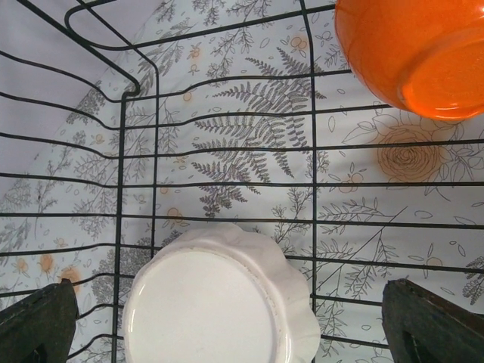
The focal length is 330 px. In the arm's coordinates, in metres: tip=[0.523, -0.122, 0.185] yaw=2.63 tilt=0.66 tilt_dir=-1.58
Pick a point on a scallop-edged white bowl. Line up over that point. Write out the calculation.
Scallop-edged white bowl: pixel (218, 309)
Going straight down, the gripper lands at: (306, 251)
Gap right in the image ≈ -0.047 m
Gap up in the image ≈ -0.031 m
Image right, in the arm's axes = (cos(yaw), sin(yaw)) = (cos(2.63), sin(2.63)) = (-0.872, 0.490)
Image up, in the arm's axes = (-sin(yaw), cos(yaw)) = (-0.490, -0.872)
Move = gap right × image right + gap up × image up = -0.047 × (-0.872, 0.490) + (-0.031) × (-0.490, -0.872) = (0.056, 0.004) m
New position = tip + move = (0.523, -0.122) + (0.056, 0.004) = (0.579, -0.118) m
Length of the move = √(0.056² + 0.004²) = 0.056 m
Lined up to begin with (within 0.02 m)? 0.056 ≥ 0.02, so no
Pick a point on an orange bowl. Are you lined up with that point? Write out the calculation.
Orange bowl: pixel (443, 54)
Going straight down, the gripper lands at: (306, 251)
Gap right in the image ≈ 0.076 m
Gap up in the image ≈ 0.092 m
Image right, in the arm's axes = (cos(yaw), sin(yaw)) = (cos(2.63), sin(2.63)) = (-0.872, 0.490)
Image up, in the arm's axes = (-sin(yaw), cos(yaw)) = (-0.490, -0.872)
Move = gap right × image right + gap up × image up = 0.076 × (-0.872, 0.490) + 0.092 × (-0.490, -0.872) = (-0.111, -0.043) m
New position = tip + move = (0.523, -0.122) + (-0.111, -0.043) = (0.412, -0.165) m
Length of the move = √((-0.111)² + (-0.043)²) = 0.119 m
Lined up (within 0.02 m)? 0.119 ≥ 0.02, so no
